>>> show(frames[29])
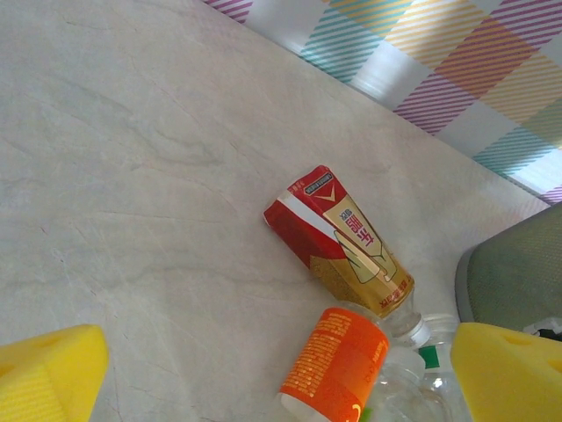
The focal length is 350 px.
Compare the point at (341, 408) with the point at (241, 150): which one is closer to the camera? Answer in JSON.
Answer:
{"estimate": "point at (341, 408)"}
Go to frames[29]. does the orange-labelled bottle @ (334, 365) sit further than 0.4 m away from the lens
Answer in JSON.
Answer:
{"estimate": false}
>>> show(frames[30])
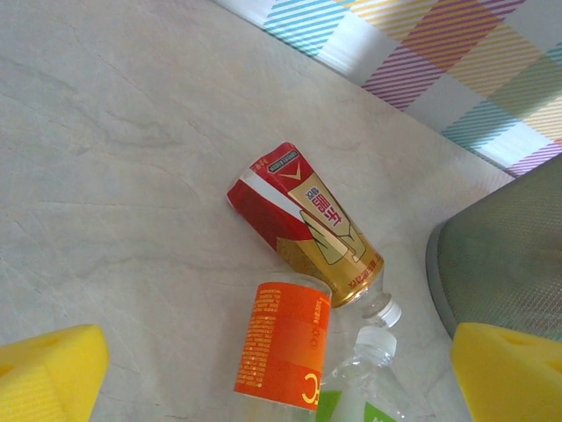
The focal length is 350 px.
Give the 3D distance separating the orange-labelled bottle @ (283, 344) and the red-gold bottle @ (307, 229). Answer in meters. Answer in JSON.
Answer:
{"estimate_m": 0.091}
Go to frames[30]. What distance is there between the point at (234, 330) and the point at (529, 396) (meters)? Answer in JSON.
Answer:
{"estimate_m": 0.228}
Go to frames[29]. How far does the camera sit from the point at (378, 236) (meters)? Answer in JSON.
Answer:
{"estimate_m": 0.305}
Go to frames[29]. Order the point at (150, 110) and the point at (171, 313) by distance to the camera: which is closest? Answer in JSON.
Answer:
{"estimate": "point at (171, 313)"}
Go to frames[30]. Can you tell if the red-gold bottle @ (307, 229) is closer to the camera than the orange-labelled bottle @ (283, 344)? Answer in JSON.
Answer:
{"estimate": false}
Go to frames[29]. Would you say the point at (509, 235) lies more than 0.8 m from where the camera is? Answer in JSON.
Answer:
{"estimate": false}
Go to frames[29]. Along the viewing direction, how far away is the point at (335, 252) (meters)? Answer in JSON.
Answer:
{"estimate_m": 0.289}
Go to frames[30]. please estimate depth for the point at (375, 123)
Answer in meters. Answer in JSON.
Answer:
{"estimate_m": 0.496}
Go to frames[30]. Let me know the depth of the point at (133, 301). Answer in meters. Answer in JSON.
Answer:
{"estimate_m": 0.246}
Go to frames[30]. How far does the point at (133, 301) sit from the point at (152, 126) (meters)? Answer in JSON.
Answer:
{"estimate_m": 0.161}
